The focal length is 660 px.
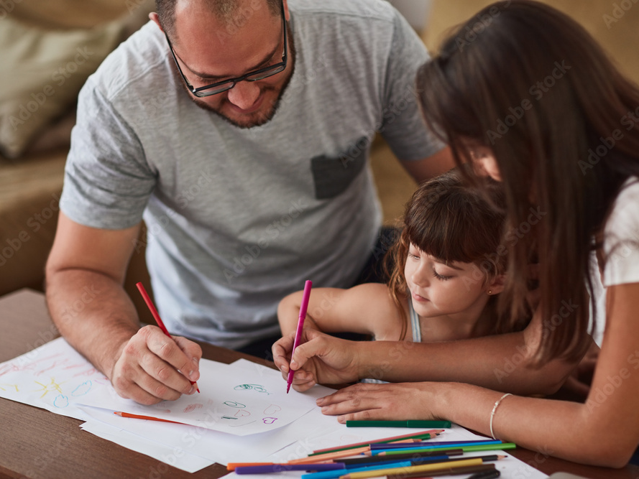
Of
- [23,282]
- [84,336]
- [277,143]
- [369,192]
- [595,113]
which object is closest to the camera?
[595,113]

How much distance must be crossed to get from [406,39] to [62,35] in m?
1.76

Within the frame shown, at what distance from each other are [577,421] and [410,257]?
1.20 feet

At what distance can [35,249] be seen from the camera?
2.22 m

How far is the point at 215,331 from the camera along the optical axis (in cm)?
152

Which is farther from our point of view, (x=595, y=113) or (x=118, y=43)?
(x=118, y=43)

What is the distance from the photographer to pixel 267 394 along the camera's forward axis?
1.02 metres

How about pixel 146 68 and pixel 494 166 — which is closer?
pixel 494 166

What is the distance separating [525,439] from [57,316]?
0.84m

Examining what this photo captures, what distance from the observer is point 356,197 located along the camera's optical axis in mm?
1549

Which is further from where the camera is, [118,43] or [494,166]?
[118,43]

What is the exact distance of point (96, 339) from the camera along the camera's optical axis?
1.12 metres

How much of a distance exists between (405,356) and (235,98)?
0.53 meters

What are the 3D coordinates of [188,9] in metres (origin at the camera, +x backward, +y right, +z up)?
(-1.06, -0.21, 0.37)

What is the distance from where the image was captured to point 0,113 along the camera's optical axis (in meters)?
2.49

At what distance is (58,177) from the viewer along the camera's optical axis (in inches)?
93.0

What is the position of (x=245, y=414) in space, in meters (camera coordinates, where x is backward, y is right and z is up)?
(-0.96, -0.11, -0.25)

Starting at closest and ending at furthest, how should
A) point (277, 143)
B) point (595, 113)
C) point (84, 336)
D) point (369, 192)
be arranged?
point (595, 113) → point (84, 336) → point (277, 143) → point (369, 192)

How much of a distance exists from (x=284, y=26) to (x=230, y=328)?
689mm

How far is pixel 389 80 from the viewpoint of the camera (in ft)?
4.74

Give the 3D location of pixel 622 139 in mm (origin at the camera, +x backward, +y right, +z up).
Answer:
(-779, 362, 119)

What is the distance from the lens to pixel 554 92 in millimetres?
755

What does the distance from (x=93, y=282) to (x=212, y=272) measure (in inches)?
11.6
